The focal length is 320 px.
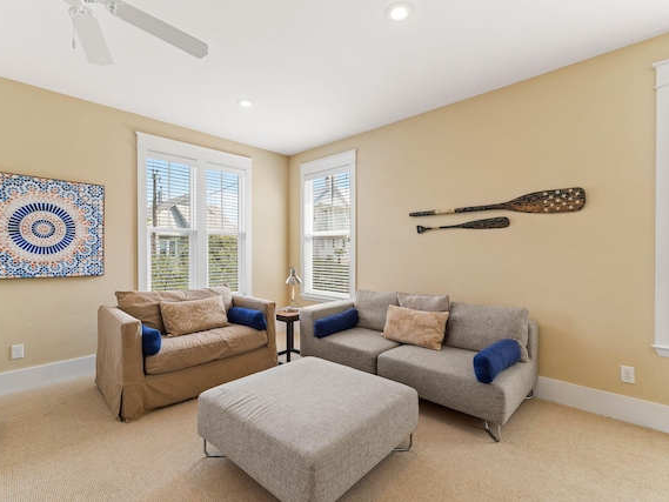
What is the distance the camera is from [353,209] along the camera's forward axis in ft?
13.7

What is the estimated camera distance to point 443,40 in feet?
7.54

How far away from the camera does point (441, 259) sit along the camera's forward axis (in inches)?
134

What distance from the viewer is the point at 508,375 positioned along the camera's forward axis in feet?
7.45

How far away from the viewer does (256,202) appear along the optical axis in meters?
4.65

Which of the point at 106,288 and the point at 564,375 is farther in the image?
the point at 106,288

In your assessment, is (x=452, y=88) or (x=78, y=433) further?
(x=452, y=88)

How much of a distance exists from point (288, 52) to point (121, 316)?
2.43 metres

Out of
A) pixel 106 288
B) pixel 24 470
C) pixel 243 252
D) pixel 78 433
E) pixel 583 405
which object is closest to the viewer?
pixel 24 470

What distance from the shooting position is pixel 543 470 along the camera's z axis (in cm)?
189

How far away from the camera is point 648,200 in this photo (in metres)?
2.37

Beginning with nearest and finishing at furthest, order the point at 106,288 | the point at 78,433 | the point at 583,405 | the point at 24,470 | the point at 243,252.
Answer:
the point at 24,470 → the point at 78,433 → the point at 583,405 → the point at 106,288 → the point at 243,252

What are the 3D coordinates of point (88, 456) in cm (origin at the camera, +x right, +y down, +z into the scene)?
(-152, 127, 193)

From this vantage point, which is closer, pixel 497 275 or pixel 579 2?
pixel 579 2

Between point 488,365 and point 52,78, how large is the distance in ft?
13.7

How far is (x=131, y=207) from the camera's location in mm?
3465

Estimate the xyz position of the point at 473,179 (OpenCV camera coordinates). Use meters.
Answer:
(1.35, -0.70, 3.18)

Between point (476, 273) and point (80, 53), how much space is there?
3799mm

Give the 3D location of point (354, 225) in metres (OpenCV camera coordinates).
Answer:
(0.25, -0.33, 4.16)

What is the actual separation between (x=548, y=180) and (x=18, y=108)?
469 centimetres

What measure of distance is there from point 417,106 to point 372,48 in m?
1.16

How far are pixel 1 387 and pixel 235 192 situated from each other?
3.07 meters

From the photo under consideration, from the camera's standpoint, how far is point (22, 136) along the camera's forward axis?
2.81m
